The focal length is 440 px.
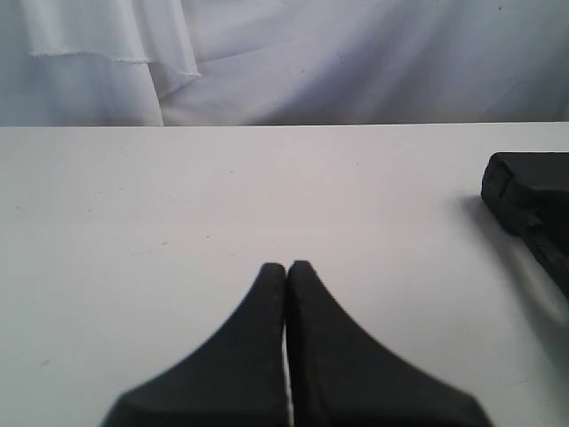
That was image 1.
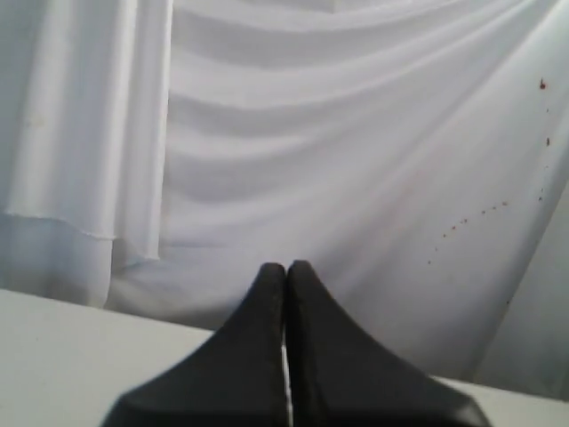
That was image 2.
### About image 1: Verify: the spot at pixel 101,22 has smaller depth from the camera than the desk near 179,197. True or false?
false

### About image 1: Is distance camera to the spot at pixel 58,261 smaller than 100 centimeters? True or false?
true

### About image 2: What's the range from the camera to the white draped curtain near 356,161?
86.0 centimeters or so.

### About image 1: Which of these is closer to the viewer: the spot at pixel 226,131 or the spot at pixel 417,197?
The closer one is the spot at pixel 417,197.

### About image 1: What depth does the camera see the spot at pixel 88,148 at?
Maybe 62.6 centimeters.

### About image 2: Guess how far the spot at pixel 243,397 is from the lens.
5.6 centimeters or so.

